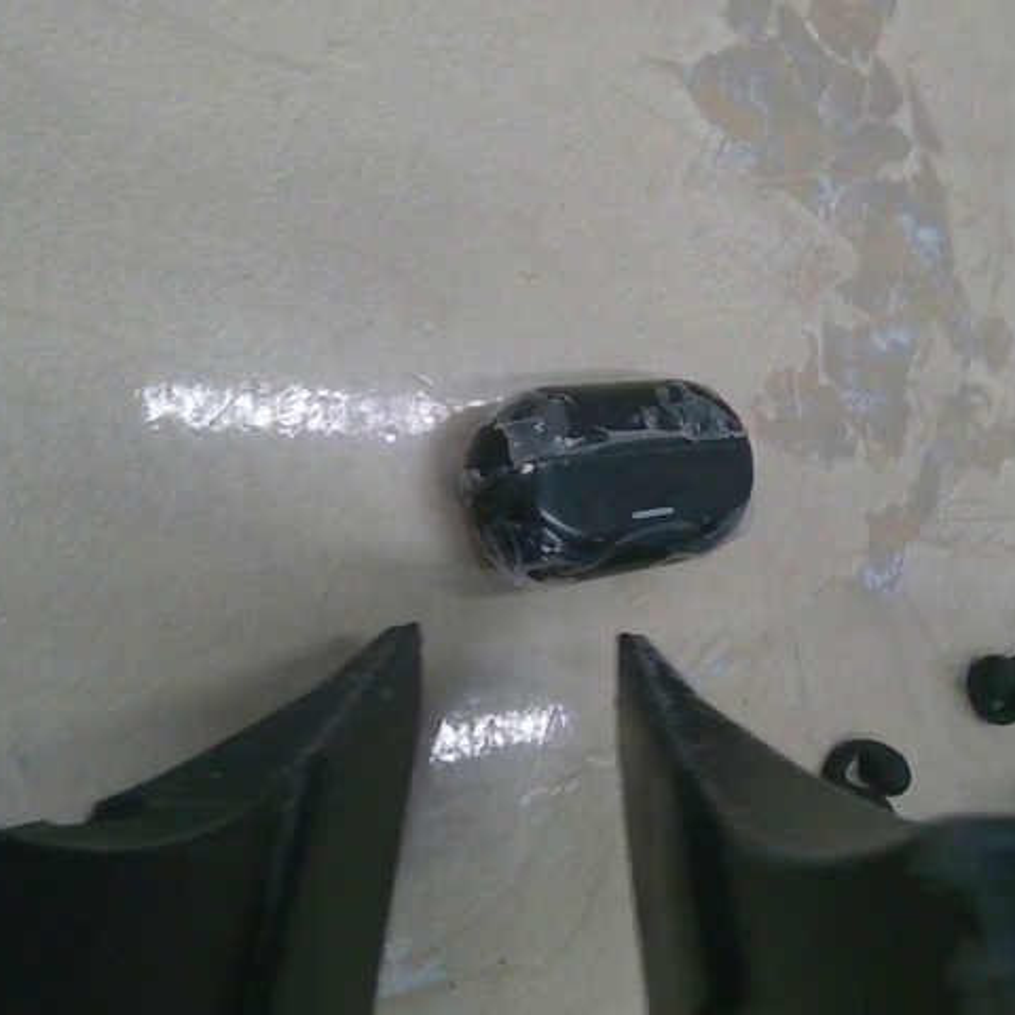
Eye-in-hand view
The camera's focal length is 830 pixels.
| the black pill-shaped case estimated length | 6.2 cm. |
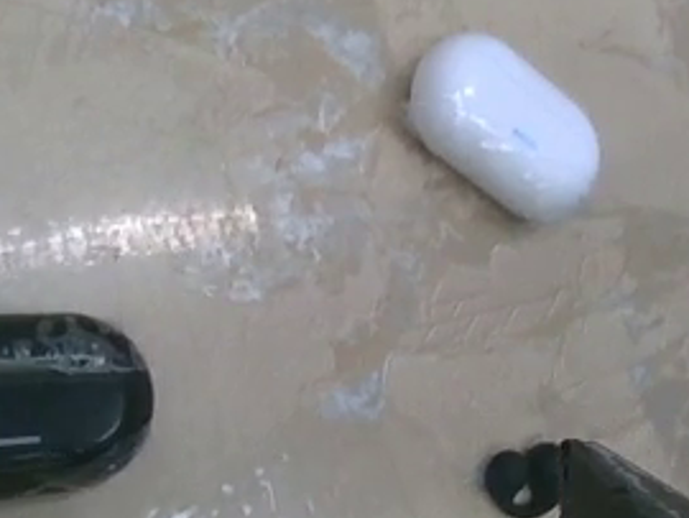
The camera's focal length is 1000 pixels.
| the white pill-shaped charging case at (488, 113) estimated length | 6.4 cm. |
